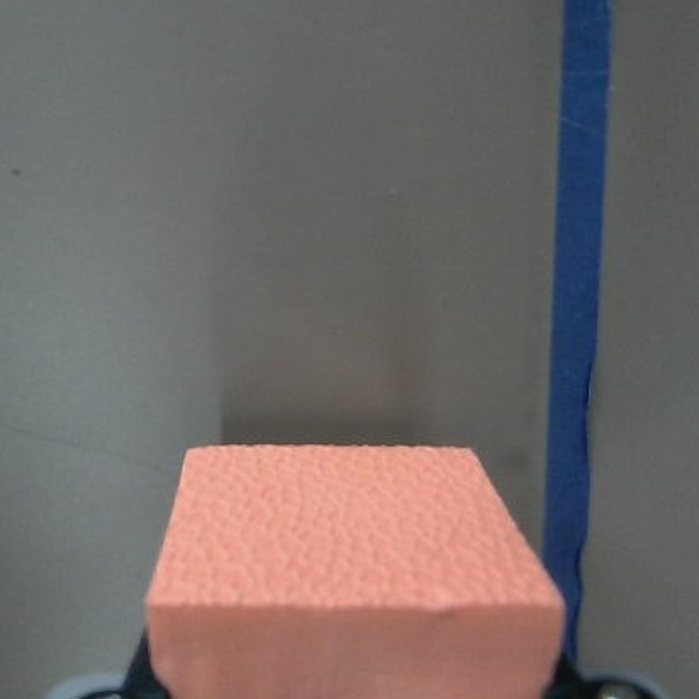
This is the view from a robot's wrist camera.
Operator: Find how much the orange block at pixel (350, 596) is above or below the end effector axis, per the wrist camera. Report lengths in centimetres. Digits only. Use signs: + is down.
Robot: -3
